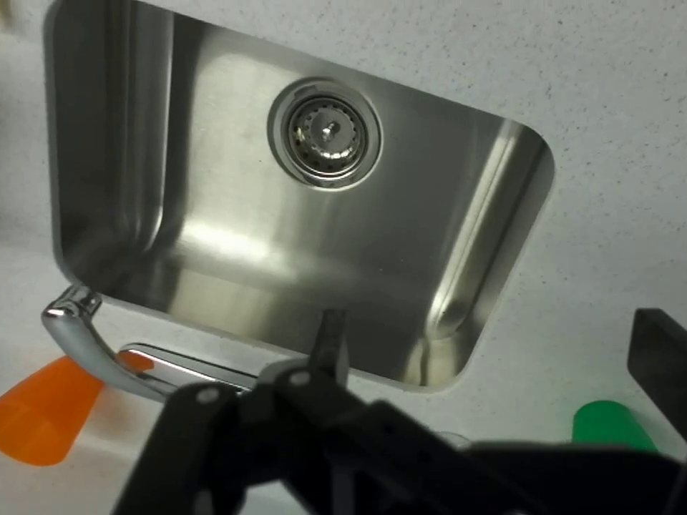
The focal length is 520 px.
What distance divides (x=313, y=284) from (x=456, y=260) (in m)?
0.17

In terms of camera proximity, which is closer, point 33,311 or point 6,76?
point 6,76

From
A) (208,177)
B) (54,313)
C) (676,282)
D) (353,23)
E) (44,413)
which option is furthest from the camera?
(208,177)

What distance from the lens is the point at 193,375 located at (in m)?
0.52

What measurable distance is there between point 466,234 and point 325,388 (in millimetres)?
457

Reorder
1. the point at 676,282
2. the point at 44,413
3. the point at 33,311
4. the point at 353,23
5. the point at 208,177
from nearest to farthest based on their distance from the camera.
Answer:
the point at 353,23
the point at 676,282
the point at 44,413
the point at 33,311
the point at 208,177

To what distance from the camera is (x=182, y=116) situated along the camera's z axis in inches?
21.90

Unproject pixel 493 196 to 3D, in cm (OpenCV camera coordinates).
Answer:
(15.0, -6.1, 51.3)

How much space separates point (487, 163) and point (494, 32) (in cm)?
19.2

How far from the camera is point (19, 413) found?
485 mm

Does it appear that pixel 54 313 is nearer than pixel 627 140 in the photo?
Yes

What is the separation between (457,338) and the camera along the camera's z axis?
0.54 metres

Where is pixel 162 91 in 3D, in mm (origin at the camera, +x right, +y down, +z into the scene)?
(-178, -165, 536)

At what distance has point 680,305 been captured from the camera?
1.305 ft

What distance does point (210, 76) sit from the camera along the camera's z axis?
21.04 inches

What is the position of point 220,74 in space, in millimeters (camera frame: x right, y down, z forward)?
(-120, -182, 532)

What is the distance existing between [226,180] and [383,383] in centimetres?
27.9

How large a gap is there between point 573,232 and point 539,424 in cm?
20.3

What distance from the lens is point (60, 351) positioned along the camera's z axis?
1.775ft

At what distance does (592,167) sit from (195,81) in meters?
0.38

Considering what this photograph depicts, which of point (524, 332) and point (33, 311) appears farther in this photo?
point (33, 311)

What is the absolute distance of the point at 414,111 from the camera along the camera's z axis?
0.52 m

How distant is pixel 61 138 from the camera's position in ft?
1.47
